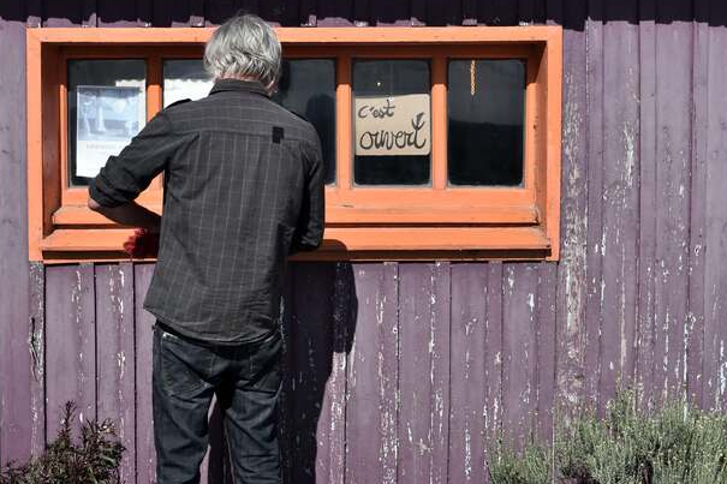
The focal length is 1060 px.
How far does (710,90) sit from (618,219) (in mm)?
697

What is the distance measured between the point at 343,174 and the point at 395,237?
373mm

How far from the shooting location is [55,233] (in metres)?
4.63

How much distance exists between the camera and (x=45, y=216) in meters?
4.56

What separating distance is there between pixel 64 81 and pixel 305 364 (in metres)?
1.67

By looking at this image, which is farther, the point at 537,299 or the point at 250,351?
the point at 537,299

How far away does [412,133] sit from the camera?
479 cm

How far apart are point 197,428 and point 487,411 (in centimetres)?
147

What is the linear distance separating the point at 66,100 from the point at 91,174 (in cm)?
35

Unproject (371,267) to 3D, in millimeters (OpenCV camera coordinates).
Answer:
(37, 112, 4695)

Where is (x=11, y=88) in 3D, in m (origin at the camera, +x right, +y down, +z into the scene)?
(-1.53, -0.67, 4.53)

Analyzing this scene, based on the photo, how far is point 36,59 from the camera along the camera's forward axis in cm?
448

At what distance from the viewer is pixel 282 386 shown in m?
4.70

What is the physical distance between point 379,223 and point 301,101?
2.15 ft

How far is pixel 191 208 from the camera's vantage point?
3733 millimetres

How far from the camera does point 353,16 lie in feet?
15.1

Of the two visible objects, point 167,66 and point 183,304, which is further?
point 167,66

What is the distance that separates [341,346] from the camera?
471 cm

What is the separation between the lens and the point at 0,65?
453 centimetres

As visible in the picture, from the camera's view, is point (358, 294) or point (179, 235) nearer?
point (179, 235)

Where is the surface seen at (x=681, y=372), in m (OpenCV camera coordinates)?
(1.42, 0.59, 4.80)
